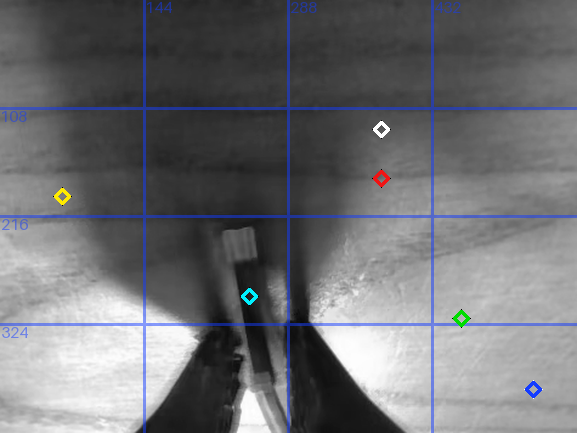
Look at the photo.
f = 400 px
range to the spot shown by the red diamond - 7.4 cm.
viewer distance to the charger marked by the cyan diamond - 8.1 cm.
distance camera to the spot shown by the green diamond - 9.5 cm.
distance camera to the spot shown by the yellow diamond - 7.0 cm.
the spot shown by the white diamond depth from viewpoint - 6.9 cm.
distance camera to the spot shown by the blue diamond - 11.2 cm.
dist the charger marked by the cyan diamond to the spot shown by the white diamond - 4.1 cm.
